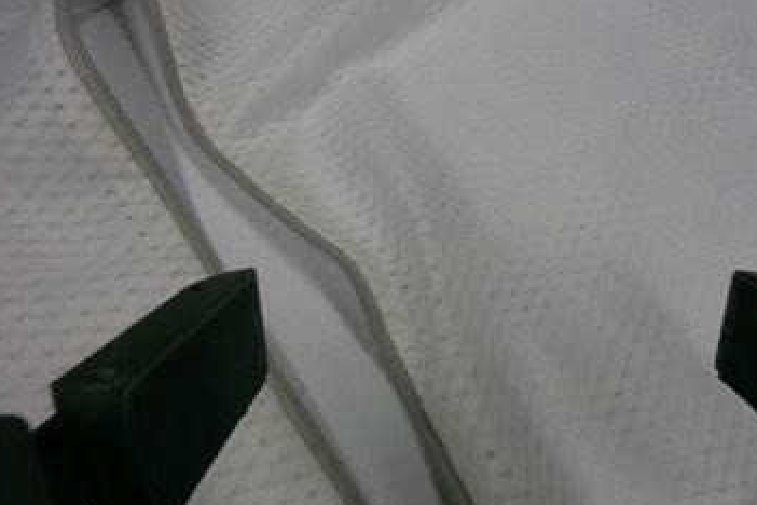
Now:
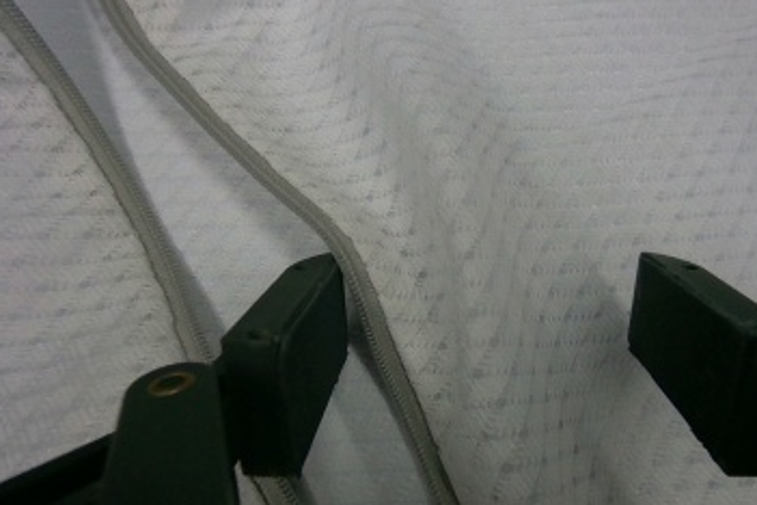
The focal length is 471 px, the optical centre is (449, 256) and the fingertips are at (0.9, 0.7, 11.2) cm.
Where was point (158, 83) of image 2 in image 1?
[221, 171]
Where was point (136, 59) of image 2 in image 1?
[206, 157]
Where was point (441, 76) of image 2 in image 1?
[410, 159]
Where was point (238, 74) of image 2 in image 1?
[274, 164]
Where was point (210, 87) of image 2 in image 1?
[257, 173]
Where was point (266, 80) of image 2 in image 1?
[292, 167]
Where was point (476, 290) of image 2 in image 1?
[440, 289]
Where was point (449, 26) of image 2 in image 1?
[415, 127]
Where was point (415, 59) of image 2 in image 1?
[393, 149]
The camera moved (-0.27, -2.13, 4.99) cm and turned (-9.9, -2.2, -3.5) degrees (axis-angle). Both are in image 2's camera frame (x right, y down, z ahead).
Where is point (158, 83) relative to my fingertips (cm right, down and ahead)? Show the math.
Same point in image 1: (221, 171)
Lens distortion: small
With the camera's turn undone = (221, 171) rotated by (9.9, 2.2, 3.5) degrees = (240, 72)
Disparity in x = 240 - 158 = 82 px
Pixels from centre = 240 - 449 = -209 px
Depth = (focal length * move right - pixels from centre * move ahead) / disparity = (471 * (-0.27) - (-209) * 4.99) / 82 = (-127.17 - (-1042.91)) / 82 = 915.74 / 82 = 11.2 cm
Right of the camera = (x - centre x) * depth / focal length = (158 - 449) * 11.2 / 471 = -6.9 cm
Down from the camera = (y - centre y) * depth / focal length = (83 - 256) * 11.2 / 471 = -4.1 cm
From the fingertips = (right, down, depth) - fingertips = (-6.9, -4.1, 11.2) - (0.9, 0.7, 11.2) = (-7.8, -4.8, 0.0) cm
If I closed now, would that point be between the fingertips? no
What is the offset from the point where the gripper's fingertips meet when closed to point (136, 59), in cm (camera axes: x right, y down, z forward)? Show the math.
Same point in image 1: (206, 157)
Lens distortion: small
With the camera's turn undone = (206, 157) rotated by (9.9, 2.2, 3.5) degrees = (225, 56)
Disparity in x = 225 - 136 = 89 px
Pixels from centre = 225 - 449 = -224 px
Depth = (focal length * move right - pixels from centre * move ahead) / disparity = (471 * (-0.27) - (-224) * 4.99) / 89 = (-127.17 - (-1117.76)) / 89 = 990.59 / 89 = 11.1 cm
Right of the camera = (x - centre x) * depth / focal length = (136 - 449) * 11.1 / 471 = -7.4 cm
Down from the camera = (y - centre y) * depth / focal length = (59 - 256) * 11.1 / 471 = -4.6 cm
From the fingertips = (right, down, depth) - fingertips = (-7.4, -4.6, 11.1) - (0.9, 0.7, 11.2) = (-8.3, -5.3, -0.1) cm
If I closed now, would that point be between the fingertips? no
